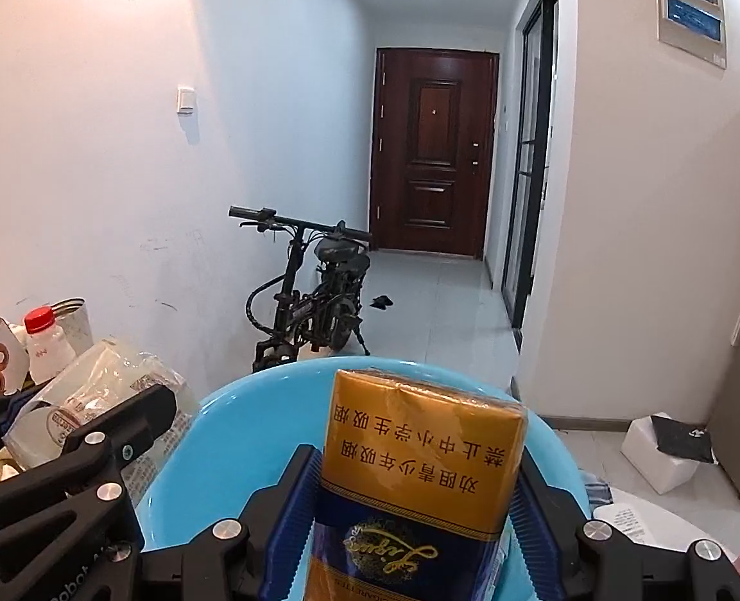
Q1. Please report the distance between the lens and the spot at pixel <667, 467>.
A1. 103.2 centimeters

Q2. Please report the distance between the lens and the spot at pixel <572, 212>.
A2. 119.3 centimeters

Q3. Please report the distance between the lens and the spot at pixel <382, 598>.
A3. 8.5 centimeters

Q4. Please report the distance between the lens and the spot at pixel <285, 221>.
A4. 124.9 centimeters

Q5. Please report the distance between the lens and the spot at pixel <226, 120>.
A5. 135.2 centimeters

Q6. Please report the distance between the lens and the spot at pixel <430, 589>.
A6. 8.2 centimeters

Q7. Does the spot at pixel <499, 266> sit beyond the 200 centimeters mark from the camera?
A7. yes

